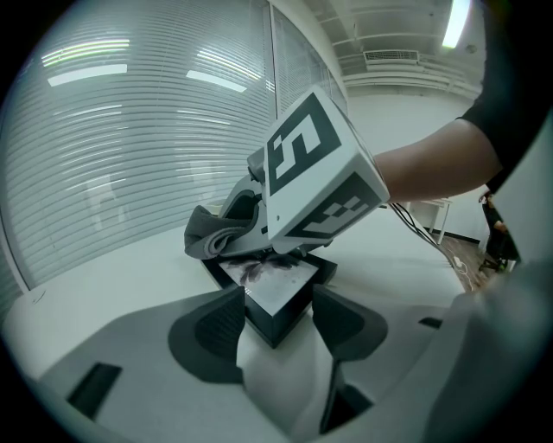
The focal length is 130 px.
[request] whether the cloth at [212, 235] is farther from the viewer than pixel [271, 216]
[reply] yes
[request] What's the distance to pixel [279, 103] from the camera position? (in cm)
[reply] 54.8 centimetres
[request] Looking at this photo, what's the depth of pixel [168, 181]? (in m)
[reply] 0.315 metres
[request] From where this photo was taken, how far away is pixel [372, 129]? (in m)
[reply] 1.473 metres
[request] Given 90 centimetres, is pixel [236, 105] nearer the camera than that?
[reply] yes
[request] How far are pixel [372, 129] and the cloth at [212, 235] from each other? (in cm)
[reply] 252.3 centimetres
